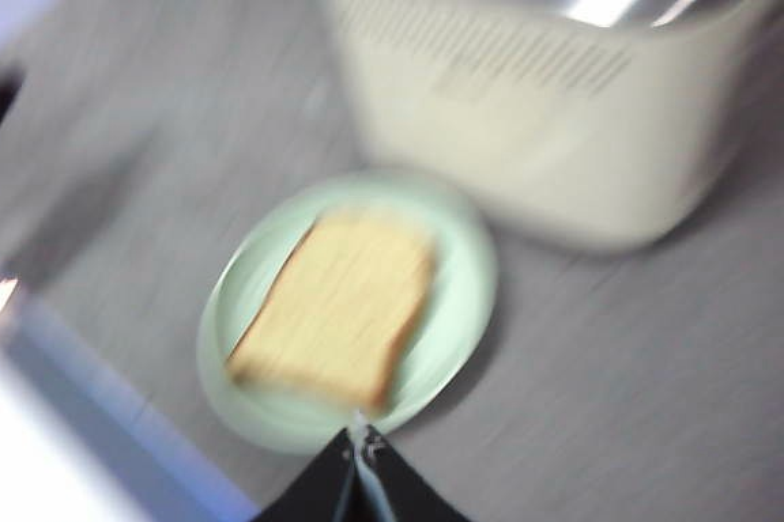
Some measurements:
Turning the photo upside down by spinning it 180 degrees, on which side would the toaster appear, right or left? Left
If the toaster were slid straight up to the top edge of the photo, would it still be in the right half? Yes
